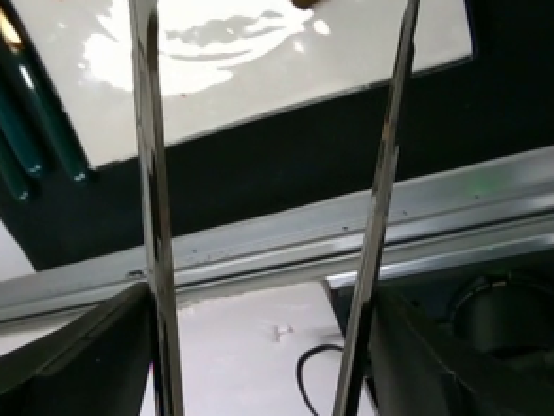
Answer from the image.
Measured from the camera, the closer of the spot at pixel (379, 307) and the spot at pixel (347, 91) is the spot at pixel (379, 307).
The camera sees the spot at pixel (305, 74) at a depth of 10.6 inches.
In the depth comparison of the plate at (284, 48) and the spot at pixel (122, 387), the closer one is the spot at pixel (122, 387).
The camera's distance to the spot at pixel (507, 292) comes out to 11.7 inches.
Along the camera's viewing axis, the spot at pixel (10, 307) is 16.6 inches out.
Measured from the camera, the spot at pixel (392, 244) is 12.8 inches away.
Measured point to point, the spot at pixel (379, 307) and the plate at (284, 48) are 6.7 inches apart.
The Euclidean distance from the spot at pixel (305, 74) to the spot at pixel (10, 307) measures 11.9 inches.
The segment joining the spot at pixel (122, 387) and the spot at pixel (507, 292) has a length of 9.5 inches.
